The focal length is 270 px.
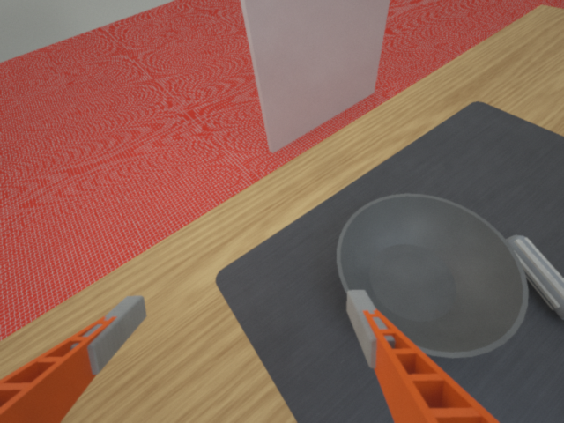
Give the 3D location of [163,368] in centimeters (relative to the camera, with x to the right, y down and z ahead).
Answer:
(-9.4, 12.4, 21.7)

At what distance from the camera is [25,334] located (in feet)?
0.806

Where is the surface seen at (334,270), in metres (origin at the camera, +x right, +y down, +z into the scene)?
(0.047, 0.054, 0.248)

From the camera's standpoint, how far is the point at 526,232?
0.818 feet

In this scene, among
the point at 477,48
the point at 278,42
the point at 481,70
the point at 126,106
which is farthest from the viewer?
the point at 126,106

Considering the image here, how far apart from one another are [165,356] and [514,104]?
48.6cm

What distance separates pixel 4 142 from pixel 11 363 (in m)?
2.699

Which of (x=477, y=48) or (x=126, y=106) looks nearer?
(x=477, y=48)

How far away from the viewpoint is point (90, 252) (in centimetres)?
138.8

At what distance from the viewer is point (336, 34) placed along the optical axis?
140.4 cm

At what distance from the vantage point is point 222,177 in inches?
62.82

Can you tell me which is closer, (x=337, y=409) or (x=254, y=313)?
(x=337, y=409)

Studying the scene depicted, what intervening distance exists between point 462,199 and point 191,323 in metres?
0.284

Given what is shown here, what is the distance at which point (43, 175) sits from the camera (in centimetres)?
178.7

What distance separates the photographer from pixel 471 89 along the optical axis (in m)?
0.381

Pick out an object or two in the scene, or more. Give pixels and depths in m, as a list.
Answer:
- bowl (434, 273): 0.233 m

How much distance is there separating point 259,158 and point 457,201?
1450mm

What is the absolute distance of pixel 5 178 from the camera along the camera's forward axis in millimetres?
1815
